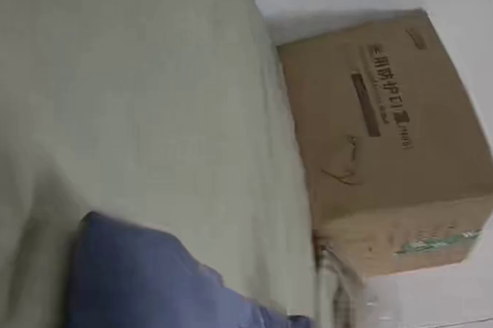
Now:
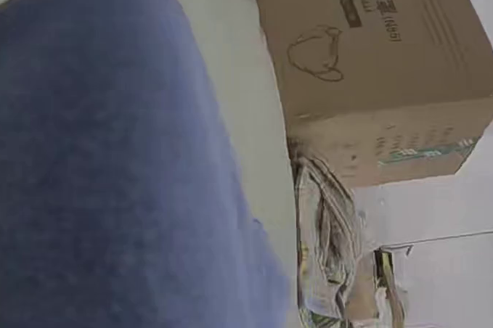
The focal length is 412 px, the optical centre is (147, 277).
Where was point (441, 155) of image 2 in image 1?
[448, 246]
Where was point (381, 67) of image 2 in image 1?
[393, 172]
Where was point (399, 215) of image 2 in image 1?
[412, 302]
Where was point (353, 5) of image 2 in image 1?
[373, 115]
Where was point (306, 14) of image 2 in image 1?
[332, 124]
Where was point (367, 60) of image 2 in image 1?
[382, 166]
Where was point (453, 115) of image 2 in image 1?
[454, 212]
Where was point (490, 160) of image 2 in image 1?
out of view
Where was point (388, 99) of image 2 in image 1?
[398, 200]
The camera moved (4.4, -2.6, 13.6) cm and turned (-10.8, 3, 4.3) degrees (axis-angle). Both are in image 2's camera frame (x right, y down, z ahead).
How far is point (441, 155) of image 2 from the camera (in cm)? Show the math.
Same point in image 1: (448, 246)
Lens distortion: too large to triangulate
Estimated depth ≈ 85.2 cm
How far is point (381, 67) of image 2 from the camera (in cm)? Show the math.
Same point in image 1: (393, 172)
Lens distortion: too large to triangulate
Estimated depth ≈ 66.3 cm
